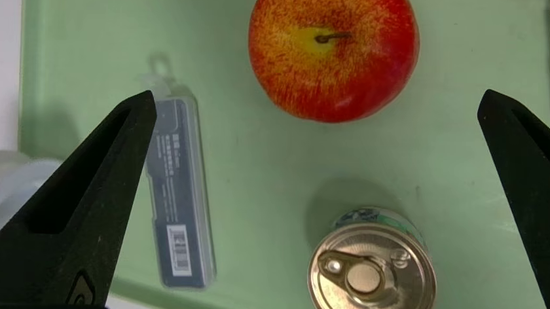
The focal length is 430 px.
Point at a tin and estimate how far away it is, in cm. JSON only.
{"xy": [370, 272], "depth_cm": 22.0}
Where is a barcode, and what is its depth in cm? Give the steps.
Location: (178, 236)
Edge pixels: (176, 224), (182, 275)
Span in the image = sqrt((182 - 176)^2 + (275 - 224)^2) = 51 px
Real span ≈ 3.4 cm
Depth = focal length * real span / span in the image = 430 * 3.4 / 51 = 28.7 cm
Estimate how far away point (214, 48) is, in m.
0.264
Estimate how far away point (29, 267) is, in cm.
6.6
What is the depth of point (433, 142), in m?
0.236
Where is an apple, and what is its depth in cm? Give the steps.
Location: (332, 20)
Edge pixels: (249, 39), (418, 39)
Span in the image = 418 - 249 = 169 px
Real span ≈ 7.3 cm
Depth = focal length * real span / span in the image = 430 * 7.3 / 169 = 18.6 cm
